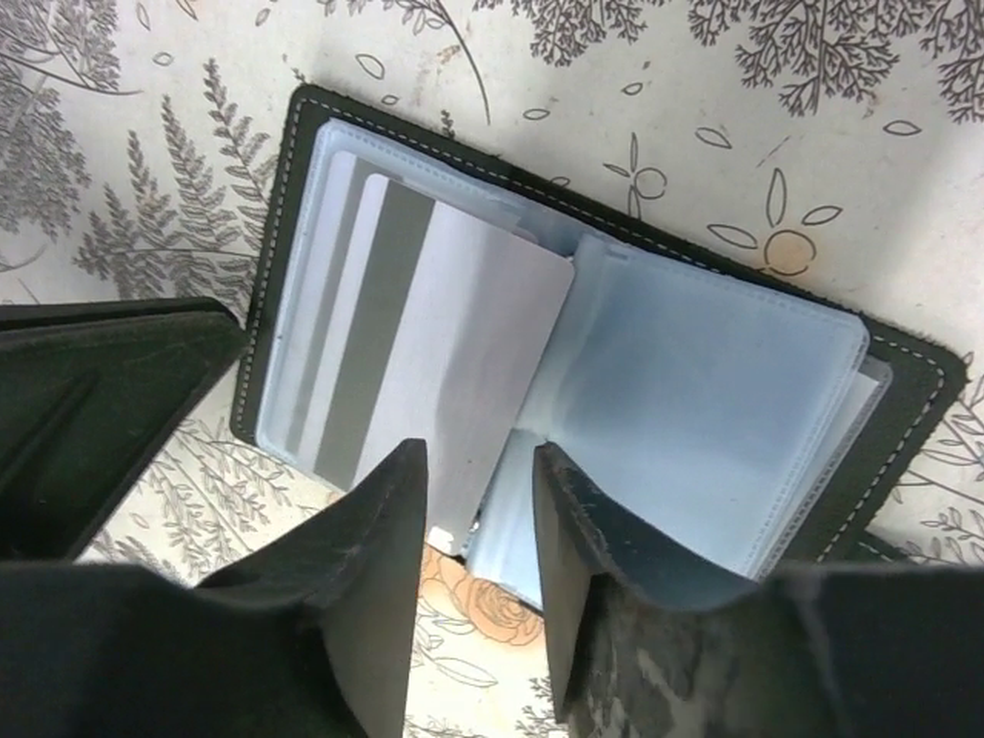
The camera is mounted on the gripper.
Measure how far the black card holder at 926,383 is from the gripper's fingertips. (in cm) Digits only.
9.0

